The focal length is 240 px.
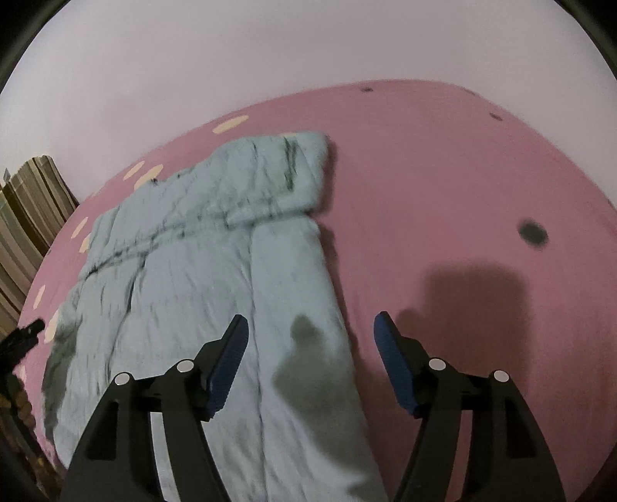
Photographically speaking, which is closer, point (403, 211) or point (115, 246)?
point (403, 211)

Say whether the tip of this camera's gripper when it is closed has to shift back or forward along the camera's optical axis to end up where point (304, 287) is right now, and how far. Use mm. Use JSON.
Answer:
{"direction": "forward", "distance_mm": 37}

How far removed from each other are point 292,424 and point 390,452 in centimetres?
6.2

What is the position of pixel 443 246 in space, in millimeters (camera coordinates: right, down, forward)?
(114, -10, 180)

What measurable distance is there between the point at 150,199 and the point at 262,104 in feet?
1.538

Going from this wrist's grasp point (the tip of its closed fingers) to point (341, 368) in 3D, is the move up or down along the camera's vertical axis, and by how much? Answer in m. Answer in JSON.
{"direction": "down", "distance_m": 0.028}

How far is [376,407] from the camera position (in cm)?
11.9

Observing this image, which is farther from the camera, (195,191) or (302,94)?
(302,94)

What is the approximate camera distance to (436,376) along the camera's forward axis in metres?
0.065

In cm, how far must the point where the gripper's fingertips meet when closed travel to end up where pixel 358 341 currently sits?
4.2

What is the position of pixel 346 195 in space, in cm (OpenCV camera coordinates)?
(3.9, -6.7, 24.8)

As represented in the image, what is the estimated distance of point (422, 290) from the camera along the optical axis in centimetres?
16.1

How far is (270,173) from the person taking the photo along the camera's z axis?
0.286 m

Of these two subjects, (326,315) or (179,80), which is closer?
(326,315)

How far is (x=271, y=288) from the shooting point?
17.0 centimetres

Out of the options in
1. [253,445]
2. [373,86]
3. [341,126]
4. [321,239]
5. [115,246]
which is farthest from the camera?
[373,86]

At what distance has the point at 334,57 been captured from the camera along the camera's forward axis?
558 millimetres

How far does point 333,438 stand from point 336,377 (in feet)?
0.120

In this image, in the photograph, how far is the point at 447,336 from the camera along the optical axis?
0.136 meters

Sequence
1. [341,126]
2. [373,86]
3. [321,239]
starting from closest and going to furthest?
1. [321,239]
2. [341,126]
3. [373,86]

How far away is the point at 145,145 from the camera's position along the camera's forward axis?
2.305ft

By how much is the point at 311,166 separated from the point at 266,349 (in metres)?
0.222

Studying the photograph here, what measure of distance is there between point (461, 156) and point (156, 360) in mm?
416

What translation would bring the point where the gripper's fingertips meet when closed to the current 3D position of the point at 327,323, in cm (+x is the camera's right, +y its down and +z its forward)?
(1.0, 0.5, 1.8)

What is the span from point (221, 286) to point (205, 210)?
12.8cm

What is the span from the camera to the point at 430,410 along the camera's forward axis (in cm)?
5.2

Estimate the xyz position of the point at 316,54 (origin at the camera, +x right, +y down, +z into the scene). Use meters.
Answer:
(0.019, -0.646, 0.549)
